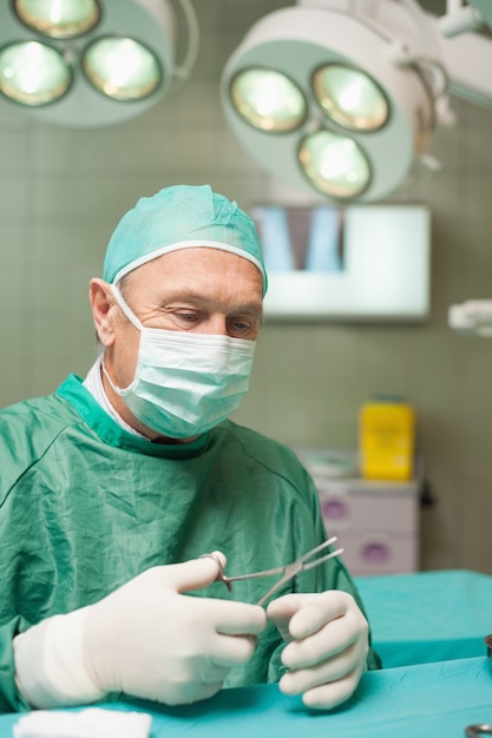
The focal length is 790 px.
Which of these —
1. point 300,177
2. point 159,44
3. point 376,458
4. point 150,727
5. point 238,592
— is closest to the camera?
point 150,727

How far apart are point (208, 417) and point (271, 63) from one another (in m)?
0.81

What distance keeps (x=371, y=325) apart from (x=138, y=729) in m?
3.24

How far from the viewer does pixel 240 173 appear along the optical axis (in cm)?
402

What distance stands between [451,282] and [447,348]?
1.09ft

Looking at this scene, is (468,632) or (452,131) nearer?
(468,632)

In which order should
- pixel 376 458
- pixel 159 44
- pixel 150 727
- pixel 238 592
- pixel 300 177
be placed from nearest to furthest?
pixel 150 727 < pixel 238 592 < pixel 159 44 < pixel 300 177 < pixel 376 458

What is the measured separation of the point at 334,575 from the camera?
1402 millimetres

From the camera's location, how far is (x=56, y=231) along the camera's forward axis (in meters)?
4.06

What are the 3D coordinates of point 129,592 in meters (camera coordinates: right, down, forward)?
(-0.14, 0.27, 0.96)

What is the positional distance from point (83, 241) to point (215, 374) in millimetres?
3005

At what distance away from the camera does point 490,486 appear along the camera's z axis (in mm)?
3971

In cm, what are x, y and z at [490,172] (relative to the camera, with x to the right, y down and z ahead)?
(121, -98, 391)

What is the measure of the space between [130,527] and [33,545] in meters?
0.15

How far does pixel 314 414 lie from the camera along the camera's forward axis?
4.03m

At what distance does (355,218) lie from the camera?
3.87 meters

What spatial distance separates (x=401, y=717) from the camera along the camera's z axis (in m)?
0.97

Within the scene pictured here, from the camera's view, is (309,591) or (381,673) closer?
(381,673)

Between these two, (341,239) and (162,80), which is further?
(341,239)

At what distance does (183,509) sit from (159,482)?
6 centimetres

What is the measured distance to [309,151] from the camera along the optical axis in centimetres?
184

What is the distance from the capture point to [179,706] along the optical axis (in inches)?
38.7

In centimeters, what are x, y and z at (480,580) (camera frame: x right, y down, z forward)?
(61, 55, 205)
